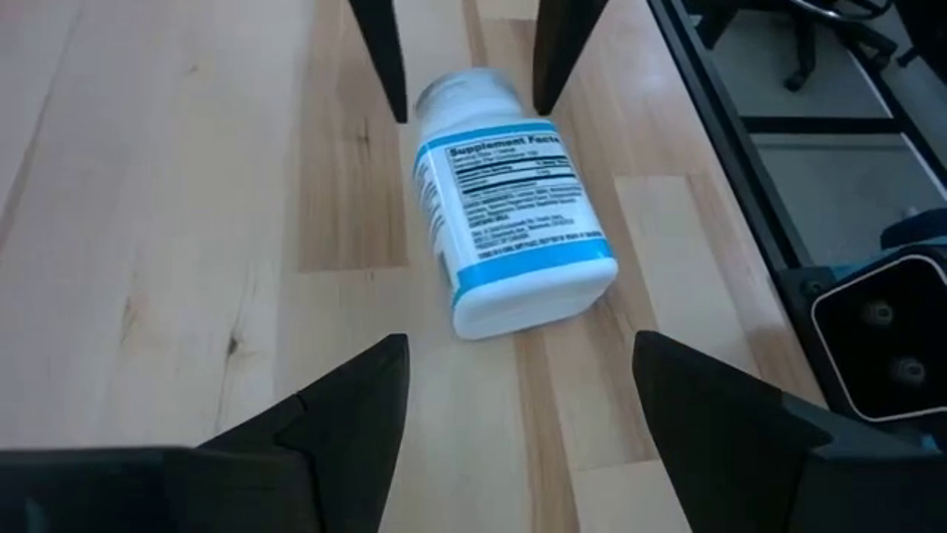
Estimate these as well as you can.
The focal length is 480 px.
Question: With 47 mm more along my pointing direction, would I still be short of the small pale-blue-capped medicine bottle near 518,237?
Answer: no

